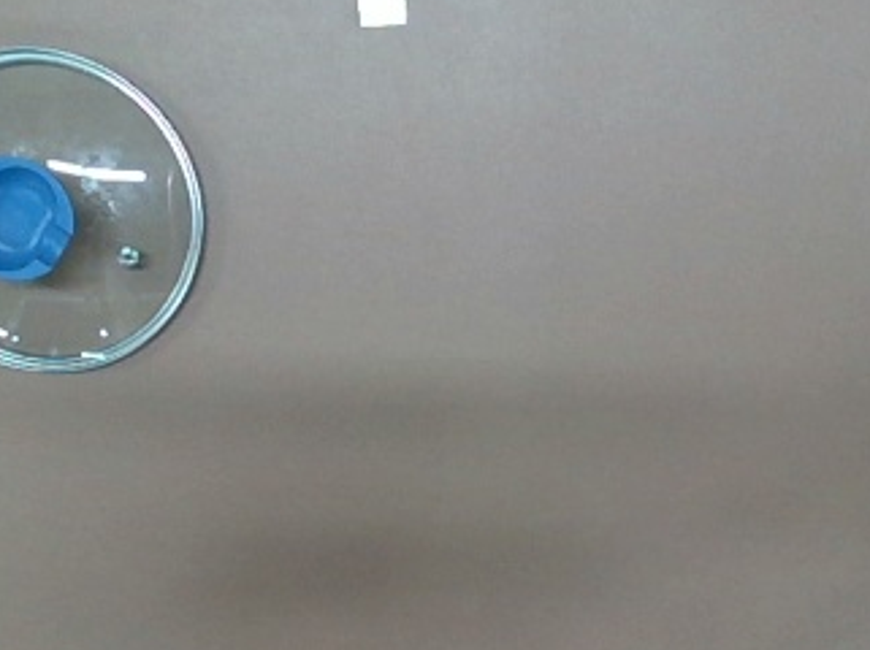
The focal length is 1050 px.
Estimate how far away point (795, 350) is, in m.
0.605
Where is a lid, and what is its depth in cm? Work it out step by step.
Position in the image: (39, 207)
Edges: (39, 50), (39, 369)
Size in the image = 369 − 50 = 319 px
True size ≈ 16.9 cm
Depth = focal length × true size ÷ size in the image = 1050 × 16.9 ÷ 319 = 55.6 cm
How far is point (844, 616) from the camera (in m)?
0.648
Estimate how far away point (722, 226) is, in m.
0.585
